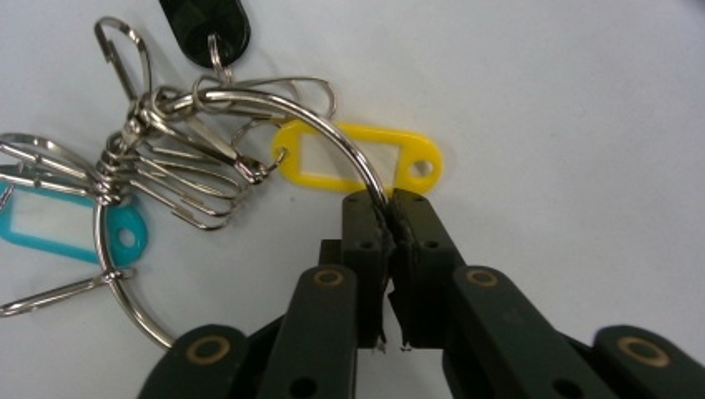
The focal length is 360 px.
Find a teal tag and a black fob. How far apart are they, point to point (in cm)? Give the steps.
Teal tag: pixel (50, 220), depth ≈ 11.0 cm
Black fob: pixel (203, 29), depth ≈ 10.3 cm
Difference across the image ≈ 7.4 cm
Depth difference = 11.0 - 10.3 = 0.7 cm
Distance = sqrt(difference across the image^2 + depth difference^2) = sqrt(7.4^2 + 0.7^2) = 7.4 cm
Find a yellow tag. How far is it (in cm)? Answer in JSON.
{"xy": [414, 150], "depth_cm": 9.8}
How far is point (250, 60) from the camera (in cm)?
10.8
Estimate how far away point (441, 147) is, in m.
0.108
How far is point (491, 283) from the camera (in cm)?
6.6
